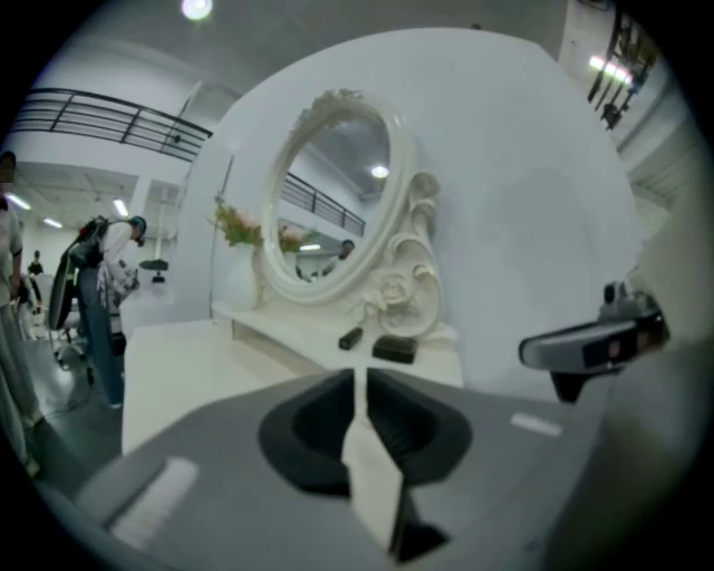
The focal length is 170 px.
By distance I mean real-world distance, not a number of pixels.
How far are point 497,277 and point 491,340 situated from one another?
0.407 feet

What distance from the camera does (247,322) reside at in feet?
1.215

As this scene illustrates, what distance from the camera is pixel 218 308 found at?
44.4 cm

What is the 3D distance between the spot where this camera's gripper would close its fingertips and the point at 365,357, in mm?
143

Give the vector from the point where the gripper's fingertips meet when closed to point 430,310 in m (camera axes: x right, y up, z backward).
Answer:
(0.115, 0.011, -0.162)

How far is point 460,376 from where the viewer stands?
18.9 cm

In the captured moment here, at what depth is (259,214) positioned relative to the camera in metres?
0.534

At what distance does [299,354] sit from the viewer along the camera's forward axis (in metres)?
0.258

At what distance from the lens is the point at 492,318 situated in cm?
27.1

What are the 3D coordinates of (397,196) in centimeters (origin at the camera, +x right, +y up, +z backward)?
(7.4, 16.7, -28.9)

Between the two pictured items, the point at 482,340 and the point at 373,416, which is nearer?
the point at 373,416

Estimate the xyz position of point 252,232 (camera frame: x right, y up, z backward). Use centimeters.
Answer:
(-32.4, 16.4, -45.6)

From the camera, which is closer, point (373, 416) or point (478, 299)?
point (373, 416)

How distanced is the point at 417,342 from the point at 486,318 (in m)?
0.149

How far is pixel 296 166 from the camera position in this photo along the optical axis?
1.830 feet

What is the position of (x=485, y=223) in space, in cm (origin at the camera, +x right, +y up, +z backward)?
(25.6, 12.5, -27.8)

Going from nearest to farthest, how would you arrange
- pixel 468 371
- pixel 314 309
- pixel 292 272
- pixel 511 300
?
1. pixel 511 300
2. pixel 468 371
3. pixel 314 309
4. pixel 292 272

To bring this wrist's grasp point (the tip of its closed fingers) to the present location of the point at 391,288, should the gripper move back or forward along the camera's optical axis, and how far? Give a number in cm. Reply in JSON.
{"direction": "forward", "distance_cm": 18.1}

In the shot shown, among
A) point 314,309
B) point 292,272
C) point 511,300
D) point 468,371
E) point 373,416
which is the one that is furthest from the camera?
point 292,272

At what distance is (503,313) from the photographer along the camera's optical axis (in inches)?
10.25

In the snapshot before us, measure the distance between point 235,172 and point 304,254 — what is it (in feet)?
3.161

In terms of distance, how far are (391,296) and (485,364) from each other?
241 mm

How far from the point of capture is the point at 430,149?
0.326 meters

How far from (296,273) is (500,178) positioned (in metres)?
0.588

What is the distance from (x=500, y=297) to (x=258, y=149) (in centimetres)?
129.2

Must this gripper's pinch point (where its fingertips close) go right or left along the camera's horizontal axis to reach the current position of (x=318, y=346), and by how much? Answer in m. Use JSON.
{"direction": "left", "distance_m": 0.074}

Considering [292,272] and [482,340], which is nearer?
[482,340]
